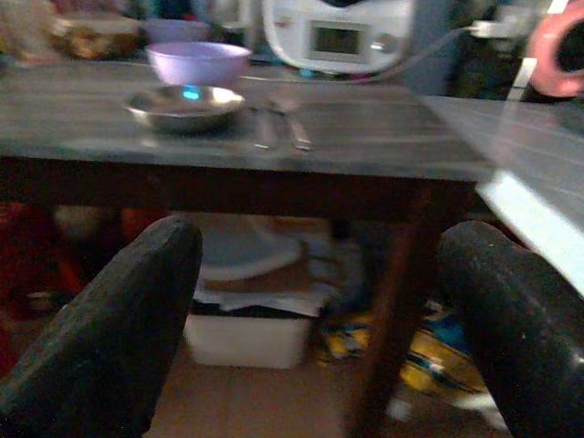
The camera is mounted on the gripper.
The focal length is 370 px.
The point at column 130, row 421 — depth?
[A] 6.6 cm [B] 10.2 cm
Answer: A
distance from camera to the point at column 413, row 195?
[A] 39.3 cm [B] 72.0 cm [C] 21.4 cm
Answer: A
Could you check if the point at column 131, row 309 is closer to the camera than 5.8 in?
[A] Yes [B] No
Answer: A
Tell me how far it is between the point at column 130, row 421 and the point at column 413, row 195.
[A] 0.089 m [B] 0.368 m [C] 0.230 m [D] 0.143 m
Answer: B
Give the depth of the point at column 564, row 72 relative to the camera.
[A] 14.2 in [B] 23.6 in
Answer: B
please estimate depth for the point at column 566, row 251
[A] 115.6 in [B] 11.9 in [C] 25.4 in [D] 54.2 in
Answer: B
